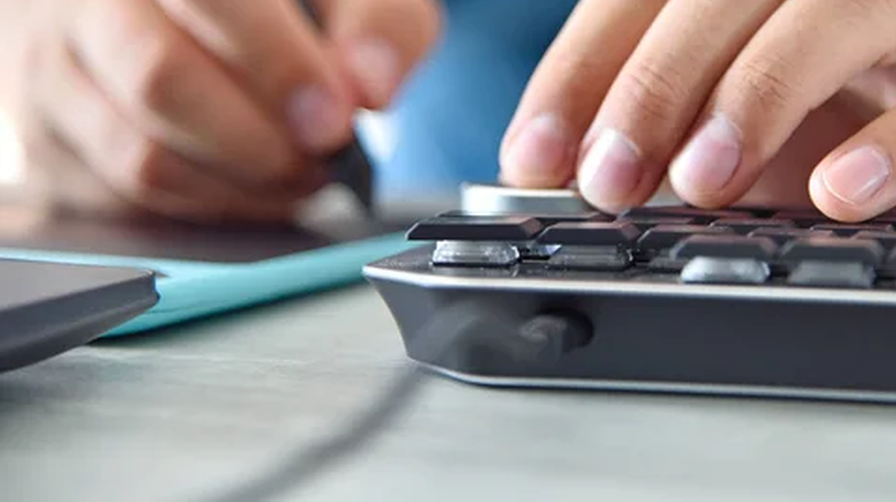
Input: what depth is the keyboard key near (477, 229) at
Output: 23.1 cm
